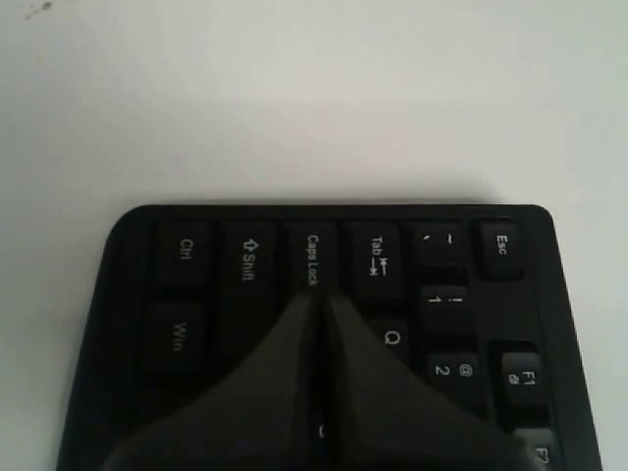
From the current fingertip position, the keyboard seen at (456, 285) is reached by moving 1.6 inches to the right, 0.2 inches up and 0.9 inches forward.
